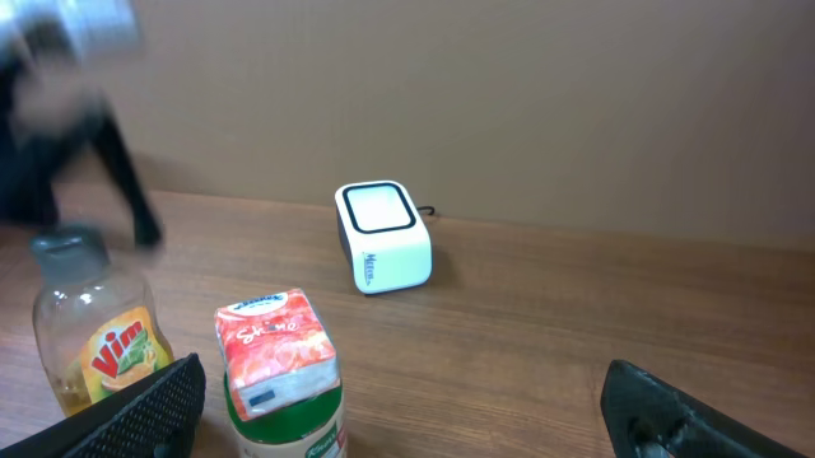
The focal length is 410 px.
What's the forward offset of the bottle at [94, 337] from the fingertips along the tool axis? The bottle at [94, 337] is 4.3 inches ahead.
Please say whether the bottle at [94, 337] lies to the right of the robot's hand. no
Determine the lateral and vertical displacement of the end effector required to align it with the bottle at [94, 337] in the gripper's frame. Move 6.8 inches left and 3.1 inches down.
